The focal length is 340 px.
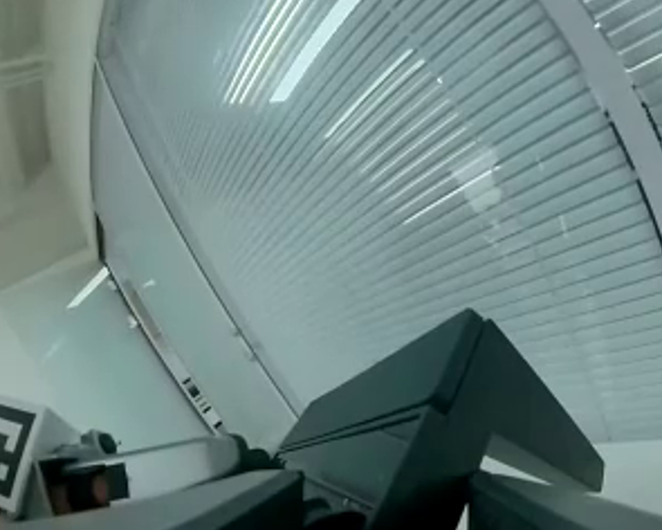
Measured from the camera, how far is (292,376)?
39.61 inches

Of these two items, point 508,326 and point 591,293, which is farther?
point 508,326

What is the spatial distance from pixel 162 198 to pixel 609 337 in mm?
1278

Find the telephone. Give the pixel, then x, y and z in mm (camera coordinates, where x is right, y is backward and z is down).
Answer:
(438,400), at (29, -83, 37)

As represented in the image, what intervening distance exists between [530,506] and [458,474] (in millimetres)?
27

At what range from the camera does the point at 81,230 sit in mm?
2664

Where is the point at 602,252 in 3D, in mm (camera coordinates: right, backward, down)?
(329, -337, -26)

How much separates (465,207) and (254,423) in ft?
4.625

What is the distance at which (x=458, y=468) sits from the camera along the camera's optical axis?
0.077 metres

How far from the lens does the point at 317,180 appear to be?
0.630m

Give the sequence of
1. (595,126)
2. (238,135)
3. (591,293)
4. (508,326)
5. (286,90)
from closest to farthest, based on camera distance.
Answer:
(595,126)
(591,293)
(508,326)
(286,90)
(238,135)

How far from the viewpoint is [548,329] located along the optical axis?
420 millimetres

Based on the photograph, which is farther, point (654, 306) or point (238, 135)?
point (238, 135)

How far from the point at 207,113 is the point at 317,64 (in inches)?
14.53

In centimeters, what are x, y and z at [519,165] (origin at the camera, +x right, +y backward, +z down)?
(23.0, -38.1, -13.2)

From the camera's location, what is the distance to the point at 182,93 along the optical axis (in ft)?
2.718

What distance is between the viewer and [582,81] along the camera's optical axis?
0.296 meters

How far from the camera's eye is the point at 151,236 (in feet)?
4.475
